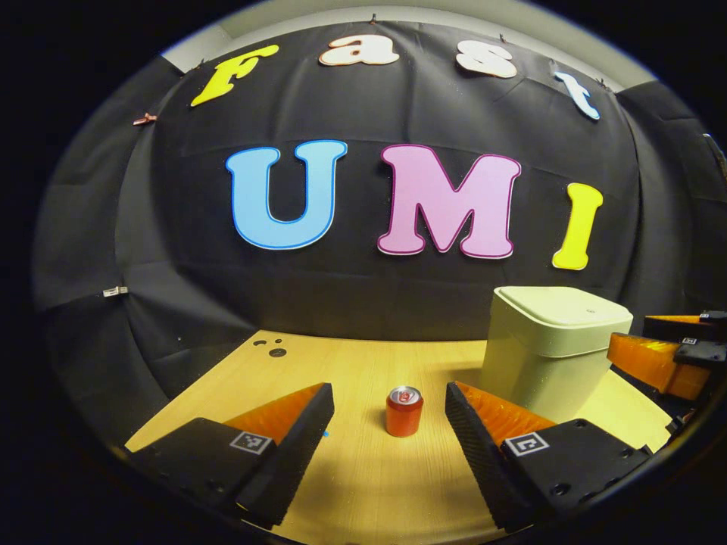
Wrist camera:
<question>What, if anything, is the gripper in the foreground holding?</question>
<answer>The gripper is not holding anything.</answer>
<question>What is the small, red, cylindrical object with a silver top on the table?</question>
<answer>It is a small red drink can.</answer>
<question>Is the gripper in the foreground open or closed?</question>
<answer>It is open.</answer>
<question>What depth does the camera see the pale square garbage bin @ (552, 348) at?</question>
<answer>19 centimetres</answer>
